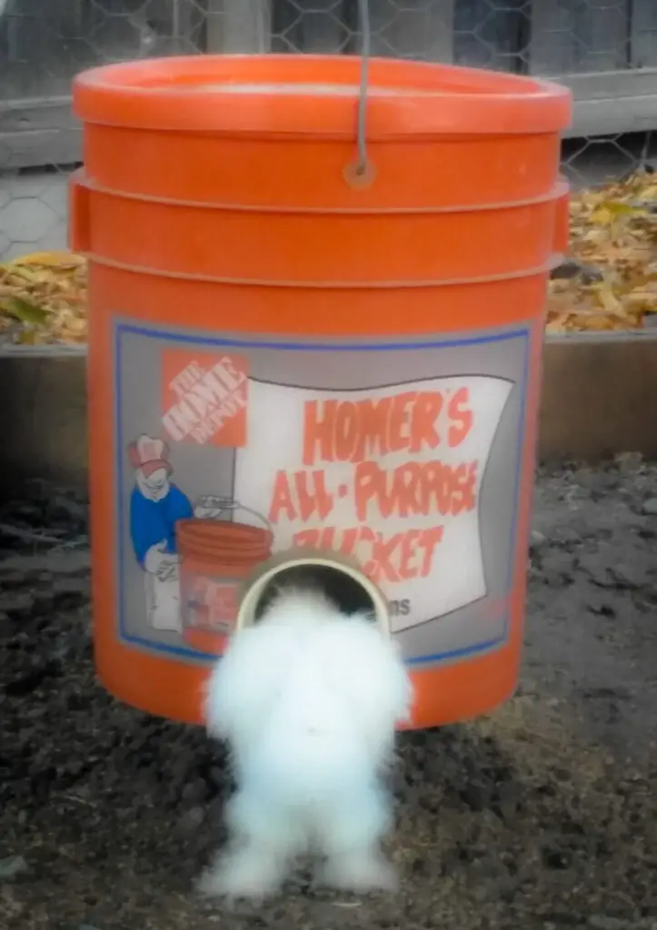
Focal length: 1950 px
Question: Are the camera and the bucket rim less than 100 inches apart?
Answer: yes

Question: Measure the straight-line distance from the bucket rim at [311, 110] to the orange bucket at [313, 353].
Answer: 5.6 inches

Question: Estimate the distance between the camera and the orange bucket at [313, 353].
Answer: 45.2 inches

Question: depth of the spot at pixel [471, 495]
Answer: 47.5 inches

Question: Which object lies further away from the lens, the spot at pixel [615, 650] or the spot at pixel [341, 430]?
Answer: the spot at pixel [615, 650]

Question: The spot at pixel [630, 732] is less than 23 inches from camera, true?
Answer: no

Question: Any idea how far the spot at pixel [630, 732] is from the spot at pixel [471, 495]?
Answer: 9.6 inches

